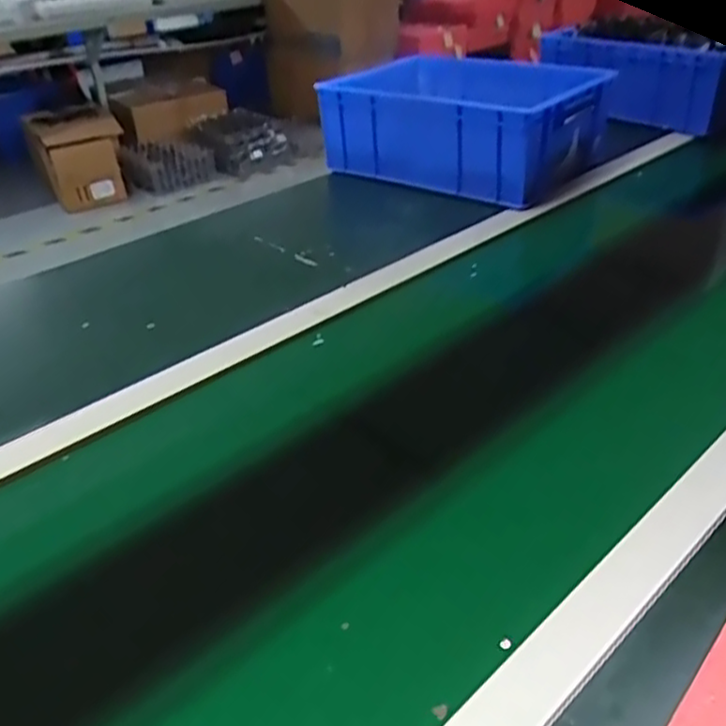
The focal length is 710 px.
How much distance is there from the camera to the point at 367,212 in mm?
1220

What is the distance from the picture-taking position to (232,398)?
789mm

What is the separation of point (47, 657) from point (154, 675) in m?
0.111

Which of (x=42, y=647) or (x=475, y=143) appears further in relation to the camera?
(x=475, y=143)

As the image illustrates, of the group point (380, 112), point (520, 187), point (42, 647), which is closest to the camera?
point (42, 647)

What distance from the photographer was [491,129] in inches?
37.75

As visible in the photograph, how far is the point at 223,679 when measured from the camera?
2.550 feet

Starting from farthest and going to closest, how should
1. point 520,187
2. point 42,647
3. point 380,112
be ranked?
point 380,112 > point 520,187 > point 42,647

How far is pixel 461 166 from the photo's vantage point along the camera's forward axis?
3.417 feet

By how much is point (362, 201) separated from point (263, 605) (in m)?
0.696

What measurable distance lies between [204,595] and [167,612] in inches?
1.65

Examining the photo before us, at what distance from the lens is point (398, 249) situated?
1248mm

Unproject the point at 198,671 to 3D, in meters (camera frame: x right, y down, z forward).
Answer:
(-0.179, 0.334, 0.767)

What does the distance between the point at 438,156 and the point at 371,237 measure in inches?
9.03

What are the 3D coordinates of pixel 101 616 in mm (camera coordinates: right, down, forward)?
(-275, 267, 744)

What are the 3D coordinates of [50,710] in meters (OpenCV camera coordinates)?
(-0.318, 0.353, 0.718)

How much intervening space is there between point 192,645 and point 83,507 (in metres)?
0.193

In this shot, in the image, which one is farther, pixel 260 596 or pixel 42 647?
pixel 260 596

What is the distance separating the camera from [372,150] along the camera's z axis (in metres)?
1.154

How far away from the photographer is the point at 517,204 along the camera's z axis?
39.93 inches

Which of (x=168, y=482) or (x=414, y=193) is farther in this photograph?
(x=414, y=193)

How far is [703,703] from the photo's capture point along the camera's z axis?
40.2cm

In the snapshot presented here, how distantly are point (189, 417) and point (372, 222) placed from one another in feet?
1.911
